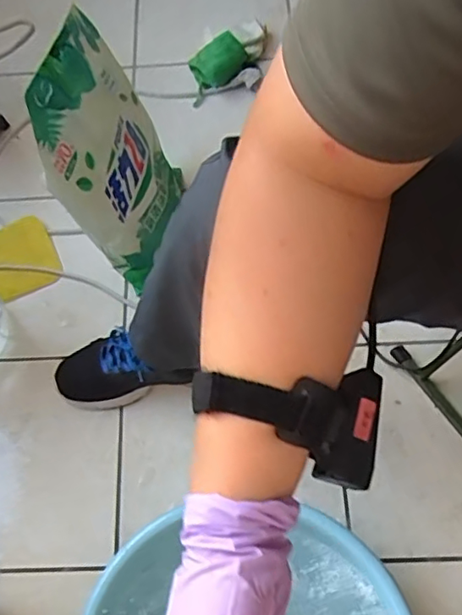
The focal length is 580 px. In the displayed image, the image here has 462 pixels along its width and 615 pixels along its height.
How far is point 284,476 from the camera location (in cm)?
29.9

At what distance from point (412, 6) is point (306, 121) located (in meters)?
0.070

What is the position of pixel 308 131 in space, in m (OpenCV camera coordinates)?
(0.037, -0.083, 0.295)

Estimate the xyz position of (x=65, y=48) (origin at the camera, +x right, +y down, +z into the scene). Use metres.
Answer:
(-0.215, -0.328, 0.789)

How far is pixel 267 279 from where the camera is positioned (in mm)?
304

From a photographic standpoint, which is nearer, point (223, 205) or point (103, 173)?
point (223, 205)

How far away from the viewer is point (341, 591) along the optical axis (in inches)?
24.44

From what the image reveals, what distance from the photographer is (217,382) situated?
30.1 centimetres

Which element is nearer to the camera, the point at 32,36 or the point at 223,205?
the point at 223,205

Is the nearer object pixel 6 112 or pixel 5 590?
pixel 5 590

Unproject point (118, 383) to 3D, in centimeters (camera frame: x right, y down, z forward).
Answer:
(-15.8, 10.9, 79.6)

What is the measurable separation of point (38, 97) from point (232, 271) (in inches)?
21.14

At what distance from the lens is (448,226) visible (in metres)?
0.425

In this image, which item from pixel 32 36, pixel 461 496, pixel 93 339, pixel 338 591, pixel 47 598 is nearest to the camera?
pixel 338 591

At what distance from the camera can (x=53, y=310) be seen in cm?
89.4

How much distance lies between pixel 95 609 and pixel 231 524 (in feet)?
1.299

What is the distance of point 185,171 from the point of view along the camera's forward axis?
105.6 centimetres

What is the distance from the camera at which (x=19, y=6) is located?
1238 millimetres

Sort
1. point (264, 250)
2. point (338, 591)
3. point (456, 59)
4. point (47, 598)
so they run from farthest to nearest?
point (47, 598), point (338, 591), point (264, 250), point (456, 59)

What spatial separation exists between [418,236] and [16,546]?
626 mm

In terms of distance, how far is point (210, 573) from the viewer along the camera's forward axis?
273mm

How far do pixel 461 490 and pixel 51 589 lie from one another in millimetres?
549

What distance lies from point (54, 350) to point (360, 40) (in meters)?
0.710
